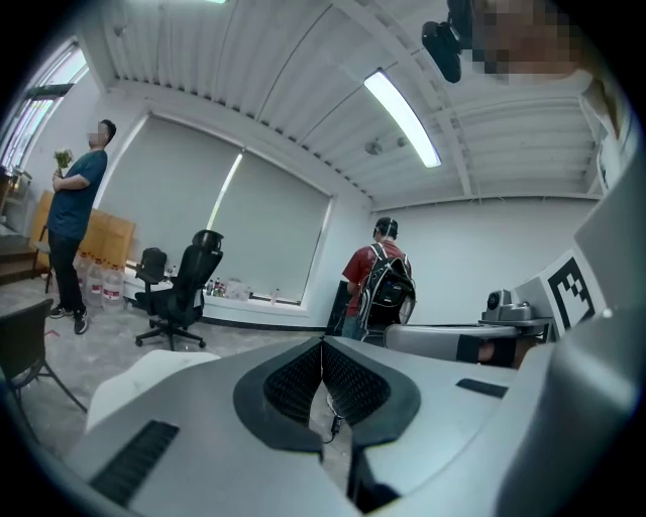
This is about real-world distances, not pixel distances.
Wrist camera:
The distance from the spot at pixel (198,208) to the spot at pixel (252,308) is 1.6m.
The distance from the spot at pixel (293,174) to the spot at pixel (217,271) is 2.0m.
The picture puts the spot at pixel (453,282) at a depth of 1.8m.
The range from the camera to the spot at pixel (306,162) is 2.3m.
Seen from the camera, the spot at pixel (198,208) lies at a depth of 1.7m.
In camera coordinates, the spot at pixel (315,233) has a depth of 2.8m.
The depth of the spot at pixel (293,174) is 2.5m.
